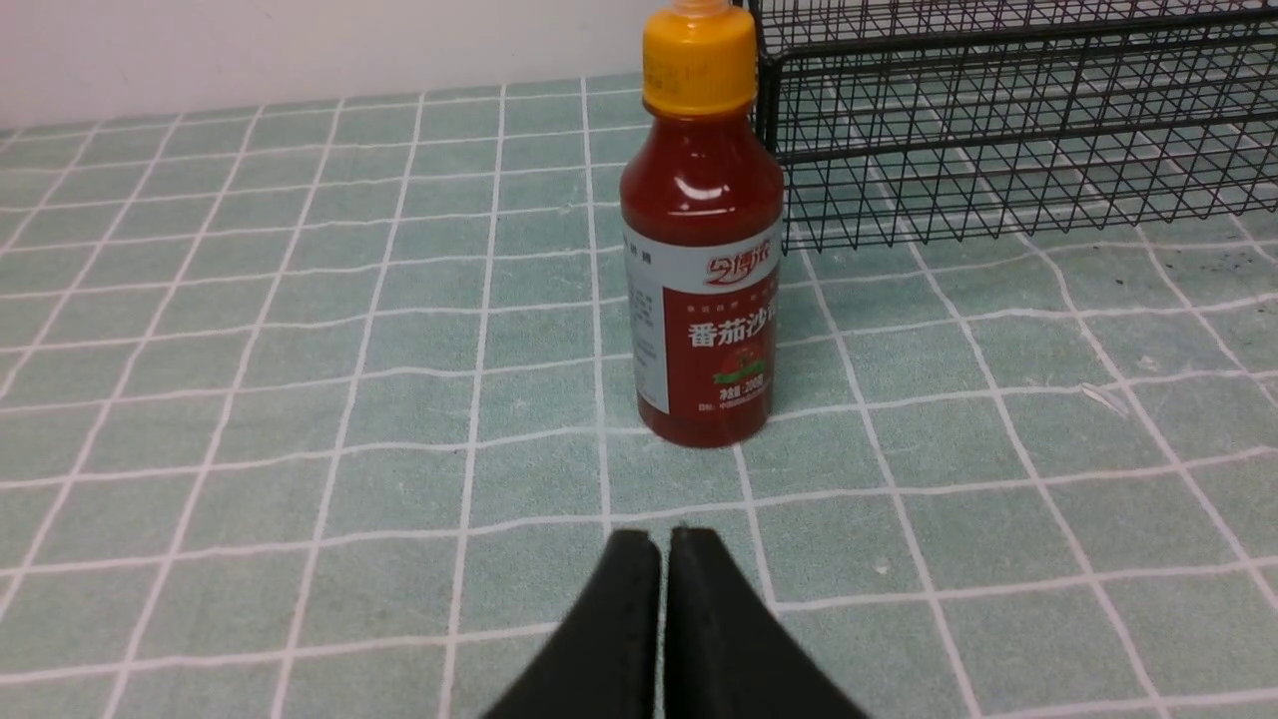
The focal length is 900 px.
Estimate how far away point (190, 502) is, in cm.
31.1
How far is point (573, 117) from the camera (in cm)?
51.4
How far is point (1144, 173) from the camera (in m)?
0.44
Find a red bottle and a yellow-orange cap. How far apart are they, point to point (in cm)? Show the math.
Red bottle: pixel (703, 188), depth: about 25.5 cm
Yellow-orange cap: pixel (699, 43), depth: about 23.2 cm
Offset in the image plane: about 3.3 cm
Depth offset = 25.5 - 23.2 = 2.3 cm
Straight-line distance = sqrt(offset in the image plane^2 + depth offset^2) = sqrt(3.3^2 + 2.3^2) = 4.0 cm
